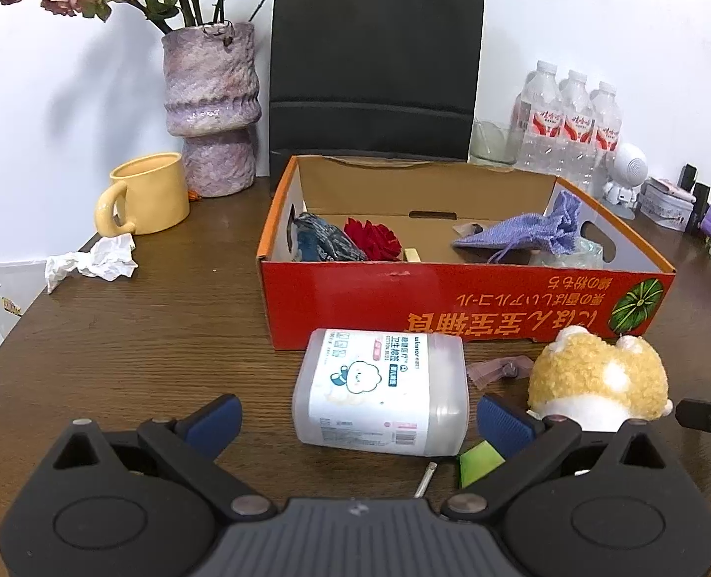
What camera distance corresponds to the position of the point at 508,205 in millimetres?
433

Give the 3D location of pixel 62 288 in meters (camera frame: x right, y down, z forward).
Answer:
(-0.309, -0.004, 0.300)

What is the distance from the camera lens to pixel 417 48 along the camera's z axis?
37.5 cm

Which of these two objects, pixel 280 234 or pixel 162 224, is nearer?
pixel 280 234

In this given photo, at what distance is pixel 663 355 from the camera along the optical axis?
0.247 metres

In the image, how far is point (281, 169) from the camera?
456mm

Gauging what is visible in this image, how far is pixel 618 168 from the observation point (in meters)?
0.506

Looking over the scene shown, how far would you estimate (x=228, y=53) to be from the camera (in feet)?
1.215

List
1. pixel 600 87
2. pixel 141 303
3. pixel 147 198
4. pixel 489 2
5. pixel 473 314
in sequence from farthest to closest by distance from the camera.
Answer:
pixel 600 87, pixel 489 2, pixel 147 198, pixel 141 303, pixel 473 314

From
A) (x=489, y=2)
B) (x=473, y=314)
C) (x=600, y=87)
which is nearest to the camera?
(x=473, y=314)

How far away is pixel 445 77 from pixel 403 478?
1.402ft

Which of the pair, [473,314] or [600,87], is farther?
[600,87]

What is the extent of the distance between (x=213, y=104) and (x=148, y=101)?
205mm

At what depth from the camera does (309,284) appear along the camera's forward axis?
0.695 feet

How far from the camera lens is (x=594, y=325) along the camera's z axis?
25.1cm

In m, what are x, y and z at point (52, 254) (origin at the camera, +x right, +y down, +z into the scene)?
(-0.694, -0.089, 0.636)

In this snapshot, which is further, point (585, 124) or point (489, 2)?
point (585, 124)

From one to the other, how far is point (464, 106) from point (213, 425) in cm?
44.5

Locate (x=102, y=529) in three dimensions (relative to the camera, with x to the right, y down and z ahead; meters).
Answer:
(-0.043, 0.039, 0.041)

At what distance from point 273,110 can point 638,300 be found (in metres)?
0.443

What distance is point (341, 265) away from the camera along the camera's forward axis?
204 millimetres

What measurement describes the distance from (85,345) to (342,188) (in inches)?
12.24

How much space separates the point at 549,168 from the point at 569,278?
39.1 centimetres
